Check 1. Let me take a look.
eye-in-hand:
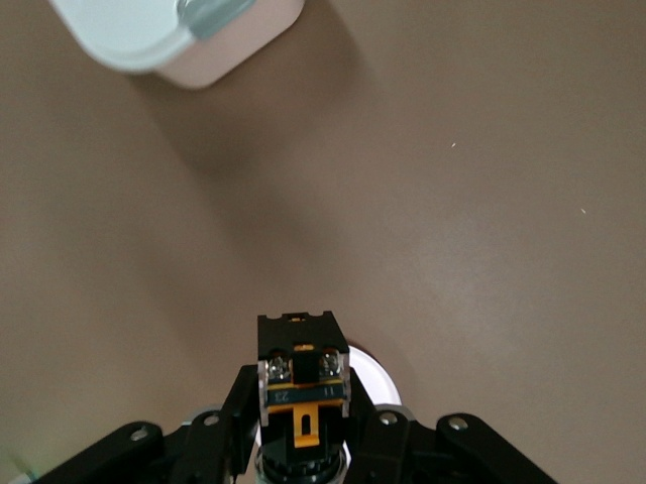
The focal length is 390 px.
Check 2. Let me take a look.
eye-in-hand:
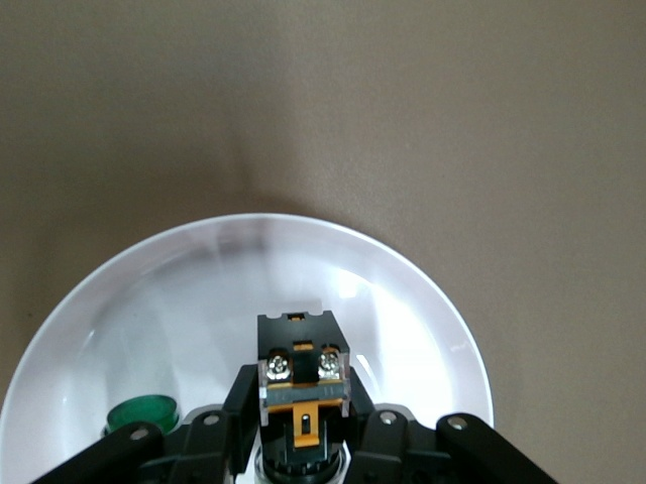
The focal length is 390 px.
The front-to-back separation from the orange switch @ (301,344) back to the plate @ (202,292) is 2.2 centimetres.
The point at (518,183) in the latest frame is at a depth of 16.8 centimetres.
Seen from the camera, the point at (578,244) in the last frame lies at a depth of 17.5 centimetres.
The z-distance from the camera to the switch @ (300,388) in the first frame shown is 11.8 centimetres.
